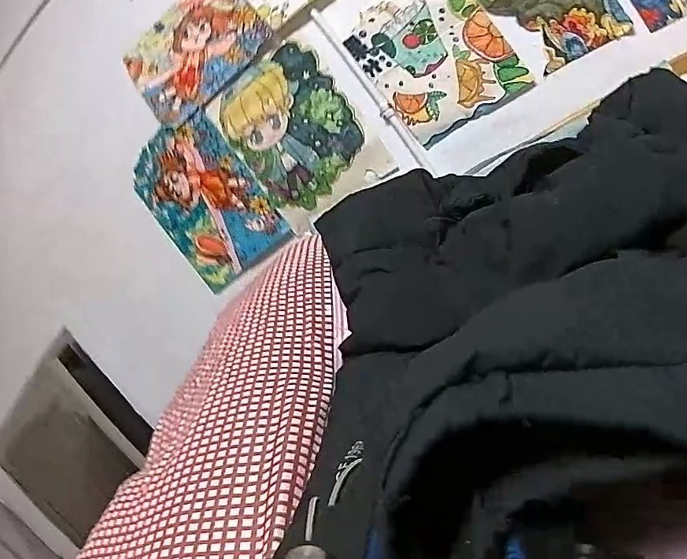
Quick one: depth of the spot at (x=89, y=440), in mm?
1262
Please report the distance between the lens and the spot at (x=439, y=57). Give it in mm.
867
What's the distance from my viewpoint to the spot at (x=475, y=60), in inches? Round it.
34
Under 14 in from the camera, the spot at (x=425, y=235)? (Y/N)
N.
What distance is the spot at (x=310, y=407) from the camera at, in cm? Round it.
35
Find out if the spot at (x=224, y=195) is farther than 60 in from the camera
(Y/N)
N.
